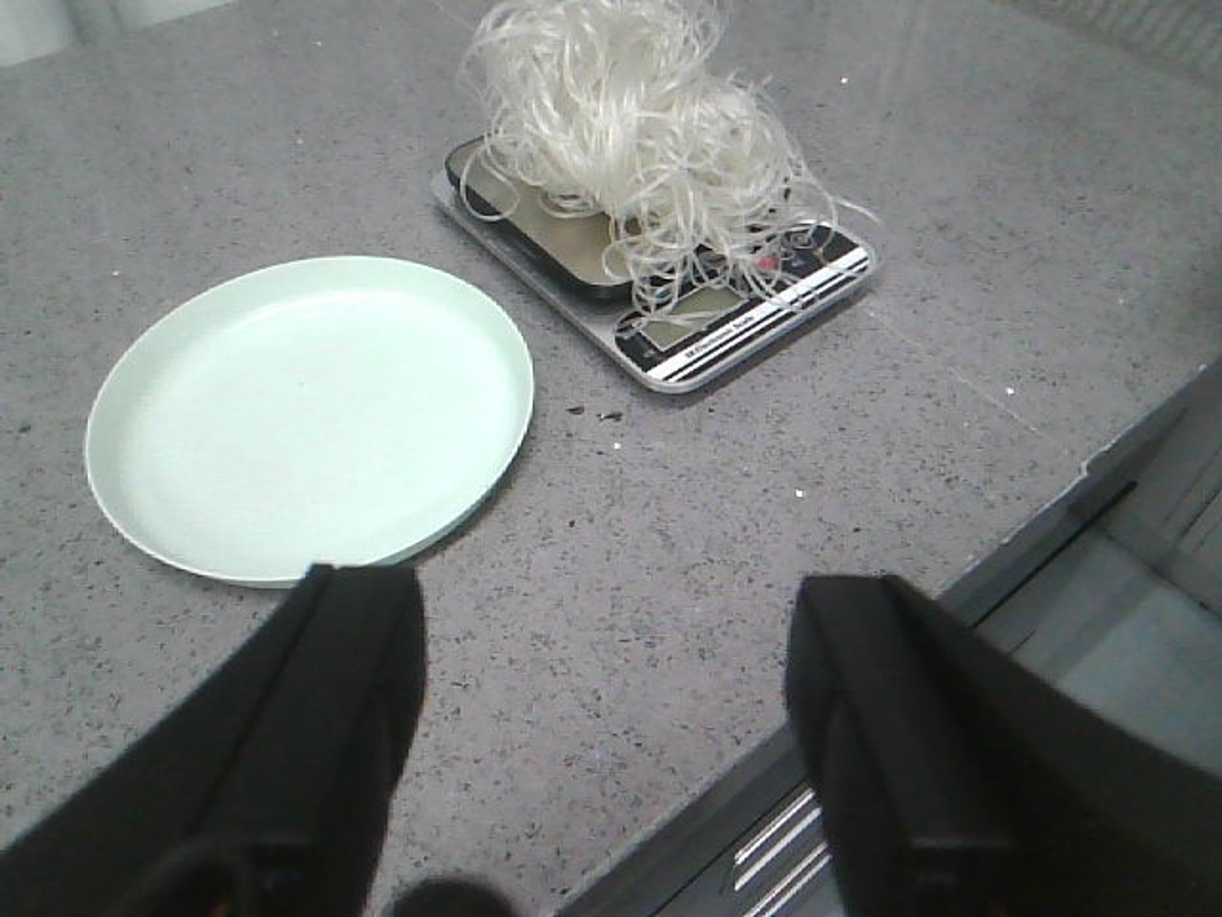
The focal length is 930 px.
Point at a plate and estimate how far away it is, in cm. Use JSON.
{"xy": [325, 409], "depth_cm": 41.4}
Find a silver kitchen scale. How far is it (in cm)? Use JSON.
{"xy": [676, 352], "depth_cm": 41.7}
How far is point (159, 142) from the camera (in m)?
0.57
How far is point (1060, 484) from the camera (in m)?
0.40
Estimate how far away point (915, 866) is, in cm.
7.5
